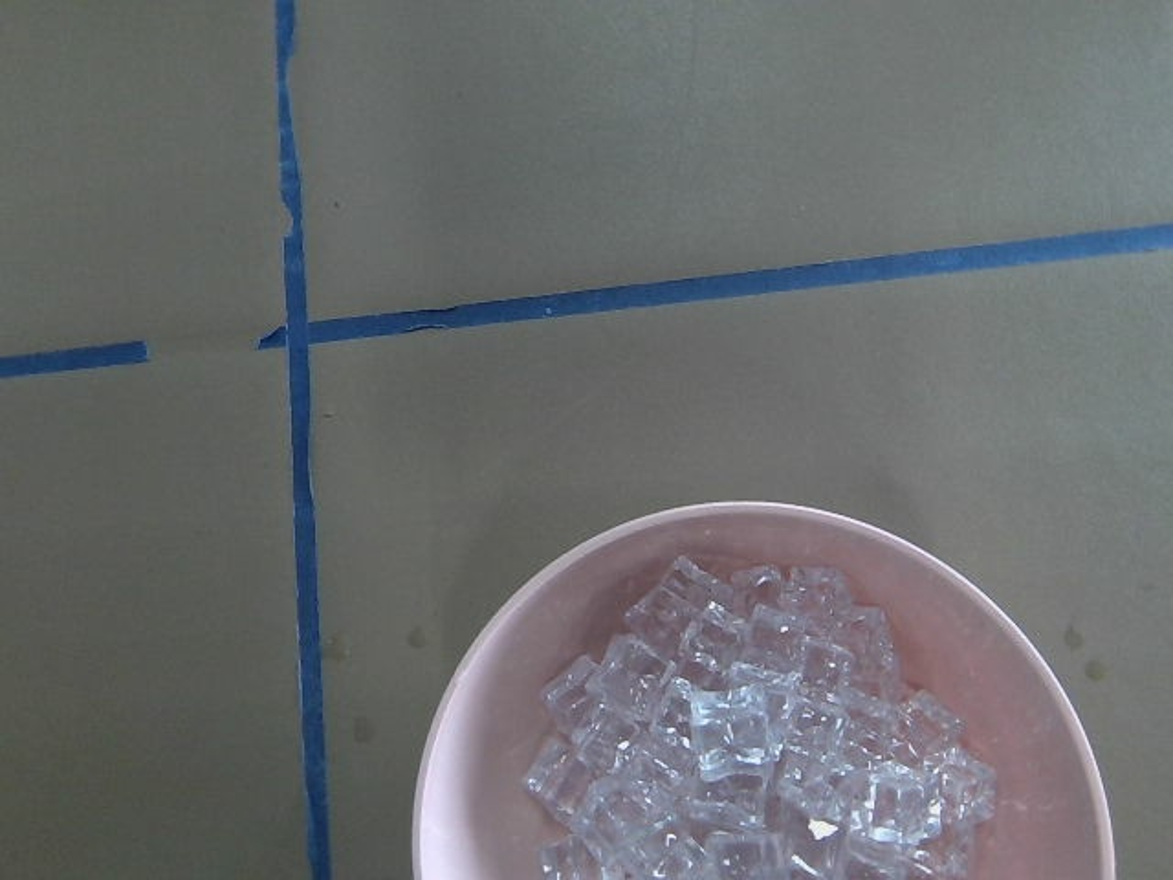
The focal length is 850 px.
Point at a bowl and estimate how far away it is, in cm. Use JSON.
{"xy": [482, 829], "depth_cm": 29.8}
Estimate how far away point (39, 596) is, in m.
0.38
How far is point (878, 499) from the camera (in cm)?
34.9
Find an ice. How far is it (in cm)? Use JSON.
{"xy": [730, 737], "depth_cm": 29.1}
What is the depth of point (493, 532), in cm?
36.4
